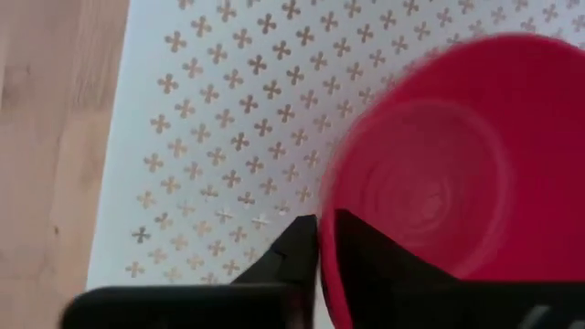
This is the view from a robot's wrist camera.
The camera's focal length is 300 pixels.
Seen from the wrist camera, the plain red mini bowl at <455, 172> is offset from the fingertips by 0.062 m right.
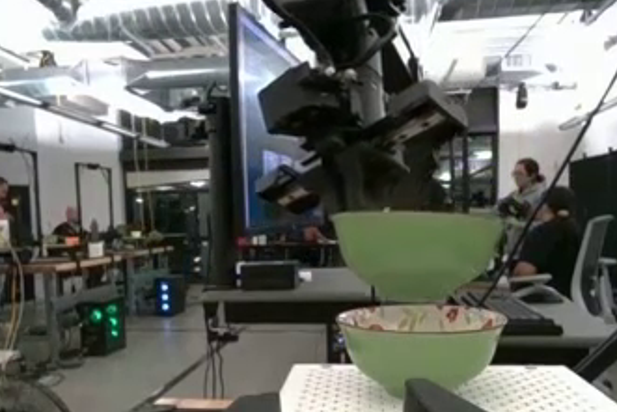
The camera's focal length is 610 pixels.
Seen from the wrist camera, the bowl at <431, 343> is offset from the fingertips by 0.085 m right.
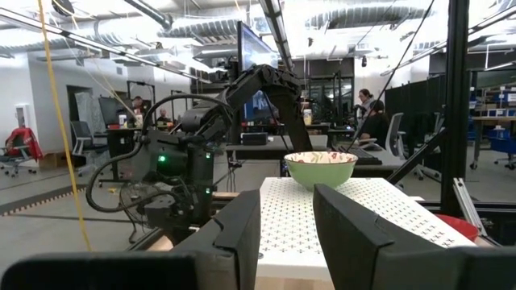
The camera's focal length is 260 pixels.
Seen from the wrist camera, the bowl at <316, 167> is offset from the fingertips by 0.074 m right.
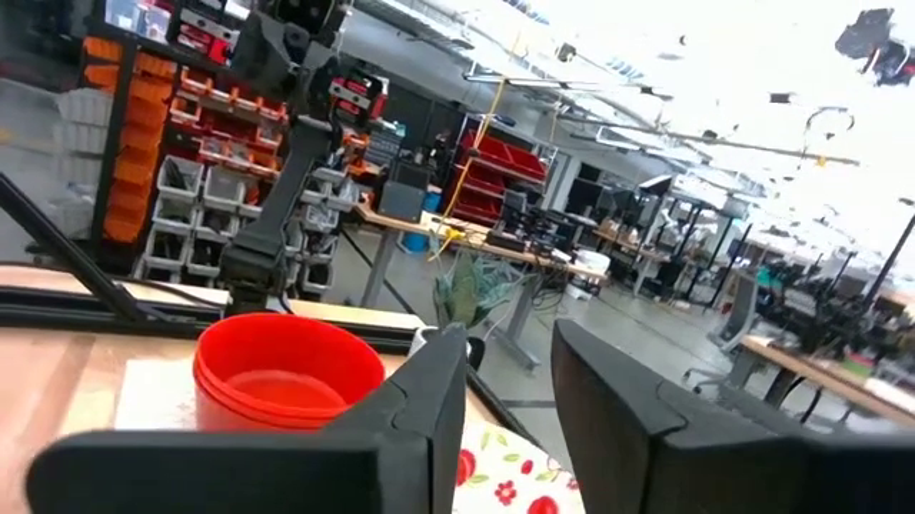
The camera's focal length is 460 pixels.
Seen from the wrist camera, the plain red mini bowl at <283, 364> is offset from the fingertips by 0.145 m left.
